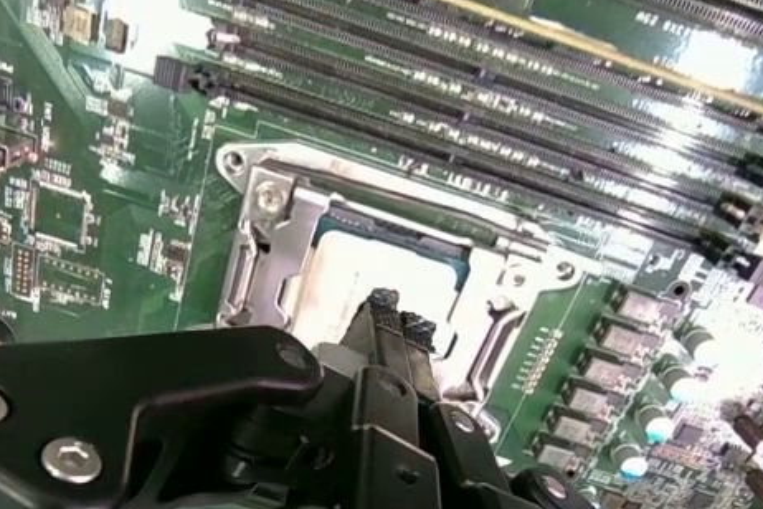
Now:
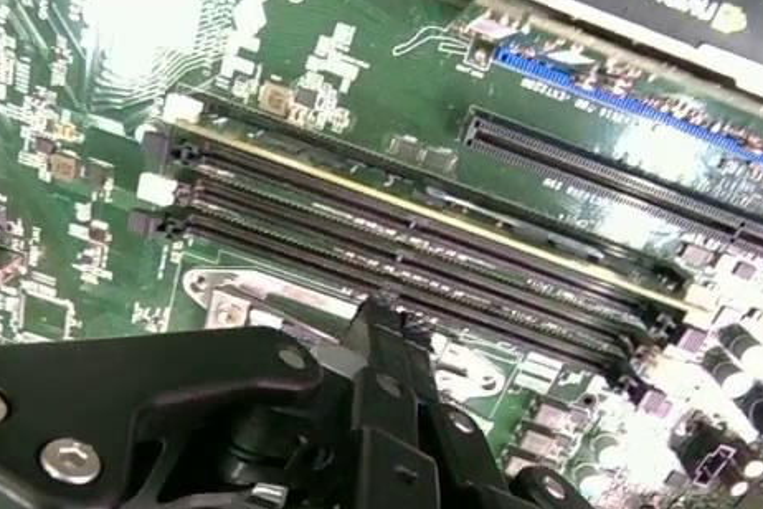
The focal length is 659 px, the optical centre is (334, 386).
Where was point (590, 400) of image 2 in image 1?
[682, 289]
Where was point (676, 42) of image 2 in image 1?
out of view
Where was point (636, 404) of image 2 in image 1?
[742, 283]
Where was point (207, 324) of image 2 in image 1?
[243, 211]
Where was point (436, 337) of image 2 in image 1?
[506, 218]
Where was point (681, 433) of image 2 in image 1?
out of view
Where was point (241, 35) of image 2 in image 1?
out of view
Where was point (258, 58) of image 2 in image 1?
out of view
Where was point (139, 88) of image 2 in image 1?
out of view
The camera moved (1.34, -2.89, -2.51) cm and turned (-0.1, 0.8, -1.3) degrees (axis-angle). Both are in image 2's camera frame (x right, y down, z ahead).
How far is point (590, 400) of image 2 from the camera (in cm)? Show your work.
Match in image 1: (682, 289)
Lens distortion: small
Corrected for the turn = (682, 289) rotated by (0.1, -0.8, 1.3) degrees = (673, 296)
Disparity in y = 296 - 400 = -104 px
Pixels from centre = 296 - 386 = -90 px
Depth = (focal length * move down - pixels from centre * move ahead) / disparity = (659 * (-2.89) - (-90) * (-2.51)) / (-104) = (-1904.51 - 225.9) / (-104) = -2130.41 / (-104) = 20.5 cm
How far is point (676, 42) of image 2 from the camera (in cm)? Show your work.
Match in image 1: out of view, so can't triangulate
Depth by eye ≈ 9.7 cm
